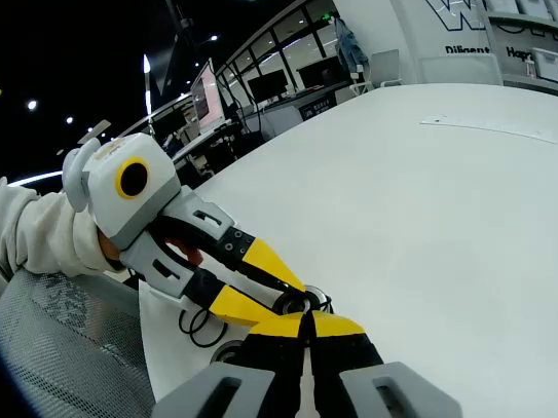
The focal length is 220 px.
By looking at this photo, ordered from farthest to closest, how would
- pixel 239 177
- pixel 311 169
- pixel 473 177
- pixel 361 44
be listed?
1. pixel 361 44
2. pixel 239 177
3. pixel 311 169
4. pixel 473 177

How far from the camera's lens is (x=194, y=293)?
0.124 m

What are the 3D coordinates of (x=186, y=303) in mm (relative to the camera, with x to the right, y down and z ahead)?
(-62, 61, 124)

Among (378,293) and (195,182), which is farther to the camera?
(195,182)

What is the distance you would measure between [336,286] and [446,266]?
86mm

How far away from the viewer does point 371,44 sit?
1.654m

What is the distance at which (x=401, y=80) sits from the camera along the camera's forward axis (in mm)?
1578

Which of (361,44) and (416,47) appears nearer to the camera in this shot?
(416,47)

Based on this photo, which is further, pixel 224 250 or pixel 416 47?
pixel 416 47

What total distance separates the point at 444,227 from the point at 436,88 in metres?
0.754

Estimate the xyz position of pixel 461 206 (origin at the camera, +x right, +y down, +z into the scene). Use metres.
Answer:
(0.169, -0.002, 0.150)

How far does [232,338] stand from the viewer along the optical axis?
15.3cm

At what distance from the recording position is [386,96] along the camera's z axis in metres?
0.664

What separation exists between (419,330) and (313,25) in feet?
13.629

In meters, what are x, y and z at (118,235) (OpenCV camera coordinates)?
(-0.106, 0.017, 0.114)

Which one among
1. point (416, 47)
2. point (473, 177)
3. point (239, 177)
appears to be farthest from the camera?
point (416, 47)

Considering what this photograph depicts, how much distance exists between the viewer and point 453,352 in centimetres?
7.2

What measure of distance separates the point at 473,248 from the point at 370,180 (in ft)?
0.518

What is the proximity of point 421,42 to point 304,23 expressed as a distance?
7.613 feet

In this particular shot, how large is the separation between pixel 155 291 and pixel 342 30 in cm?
260.3

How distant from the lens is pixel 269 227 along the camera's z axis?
266 millimetres

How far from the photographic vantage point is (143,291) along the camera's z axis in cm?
27.2

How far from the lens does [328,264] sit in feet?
0.583
